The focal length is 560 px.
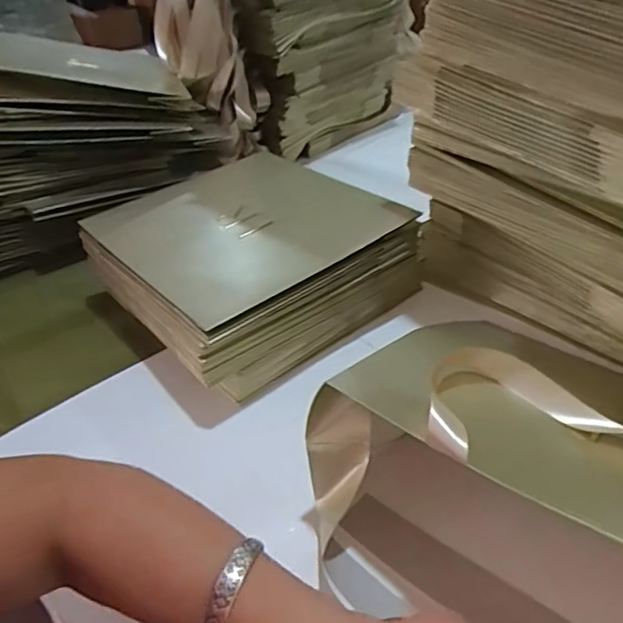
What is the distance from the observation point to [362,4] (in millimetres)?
1003

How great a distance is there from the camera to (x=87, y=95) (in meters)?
0.767

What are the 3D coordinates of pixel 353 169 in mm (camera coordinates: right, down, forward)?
(81, -277, 1092)

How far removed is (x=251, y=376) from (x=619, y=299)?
362 millimetres

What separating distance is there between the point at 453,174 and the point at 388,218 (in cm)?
9.0

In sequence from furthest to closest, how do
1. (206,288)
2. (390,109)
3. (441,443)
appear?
(390,109), (206,288), (441,443)

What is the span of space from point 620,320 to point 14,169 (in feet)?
2.468

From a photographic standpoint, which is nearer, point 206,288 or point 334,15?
point 206,288

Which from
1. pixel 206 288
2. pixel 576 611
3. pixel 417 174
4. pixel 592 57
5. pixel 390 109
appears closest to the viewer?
pixel 576 611

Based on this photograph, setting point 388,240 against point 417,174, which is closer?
point 388,240

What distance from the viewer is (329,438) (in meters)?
0.416

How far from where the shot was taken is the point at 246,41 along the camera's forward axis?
942 mm

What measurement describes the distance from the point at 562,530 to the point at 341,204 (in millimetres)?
414

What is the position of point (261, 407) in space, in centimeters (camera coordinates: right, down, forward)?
(-5.0, 9.7, 56.5)

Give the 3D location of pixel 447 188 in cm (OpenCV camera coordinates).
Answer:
(15.8, -14.3, 65.3)

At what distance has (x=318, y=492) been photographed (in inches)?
17.06

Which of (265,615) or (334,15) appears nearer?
(265,615)

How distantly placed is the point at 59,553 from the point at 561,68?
0.527 metres

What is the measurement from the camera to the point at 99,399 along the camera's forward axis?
58.9 centimetres

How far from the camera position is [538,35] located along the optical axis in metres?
0.487

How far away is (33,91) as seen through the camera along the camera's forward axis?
2.436ft

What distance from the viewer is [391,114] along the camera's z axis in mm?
1229

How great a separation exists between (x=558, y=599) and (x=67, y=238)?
0.728 m
